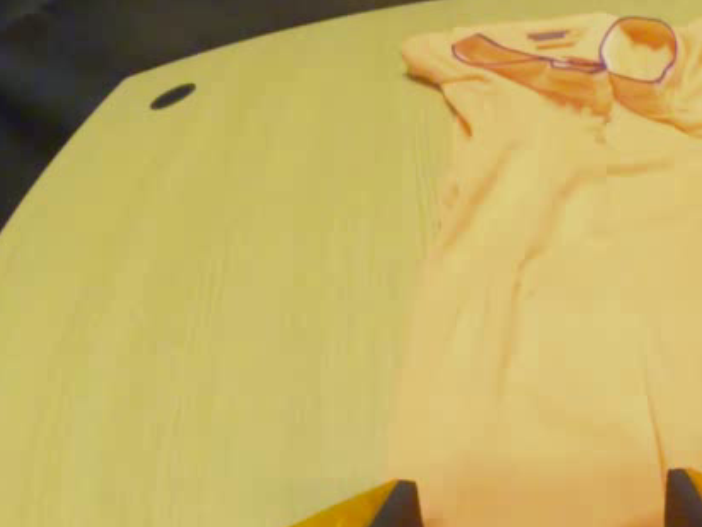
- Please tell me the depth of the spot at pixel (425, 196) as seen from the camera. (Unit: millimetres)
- 330 millimetres.
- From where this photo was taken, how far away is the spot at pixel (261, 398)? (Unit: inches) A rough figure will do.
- 10 inches.
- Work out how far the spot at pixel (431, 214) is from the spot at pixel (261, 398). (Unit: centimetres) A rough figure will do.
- 15 centimetres.
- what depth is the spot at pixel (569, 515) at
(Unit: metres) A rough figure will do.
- 0.17 metres.
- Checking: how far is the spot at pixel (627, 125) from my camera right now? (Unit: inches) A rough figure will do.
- 13 inches.
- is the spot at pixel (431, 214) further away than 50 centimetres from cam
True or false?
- False.
